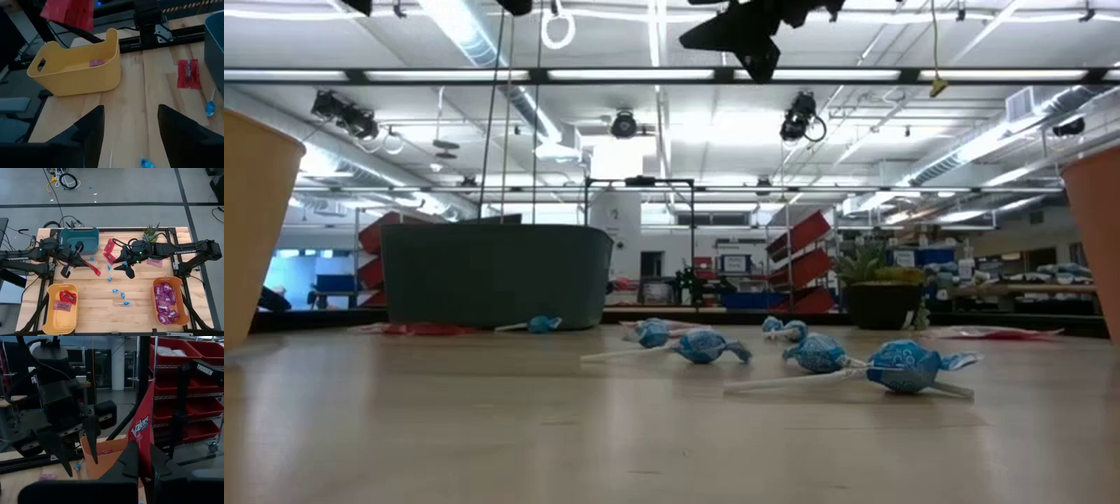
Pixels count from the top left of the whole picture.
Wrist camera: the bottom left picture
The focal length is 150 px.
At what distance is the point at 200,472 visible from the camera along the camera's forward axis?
830mm

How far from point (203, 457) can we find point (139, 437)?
8.194 ft

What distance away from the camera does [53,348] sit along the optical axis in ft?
0.944

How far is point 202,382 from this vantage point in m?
1.817

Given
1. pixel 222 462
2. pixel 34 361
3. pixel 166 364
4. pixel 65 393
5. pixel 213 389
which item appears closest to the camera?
pixel 65 393

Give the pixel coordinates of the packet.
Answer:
[144,437]

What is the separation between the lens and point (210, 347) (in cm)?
183.3

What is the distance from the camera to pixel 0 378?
2.694m

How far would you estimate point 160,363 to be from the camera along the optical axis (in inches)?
59.19

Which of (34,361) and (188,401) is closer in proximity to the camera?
(34,361)

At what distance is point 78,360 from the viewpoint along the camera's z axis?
3.833m

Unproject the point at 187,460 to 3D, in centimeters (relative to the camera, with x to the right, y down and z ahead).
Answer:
(108.9, 58.4, 210.1)

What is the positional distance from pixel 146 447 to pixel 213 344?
7.824ft

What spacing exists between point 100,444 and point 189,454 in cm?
202.7

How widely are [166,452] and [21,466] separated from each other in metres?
0.719

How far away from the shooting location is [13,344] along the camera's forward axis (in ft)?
10.037

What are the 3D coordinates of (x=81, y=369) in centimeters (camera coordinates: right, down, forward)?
(-64.1, -107.6, 329.5)
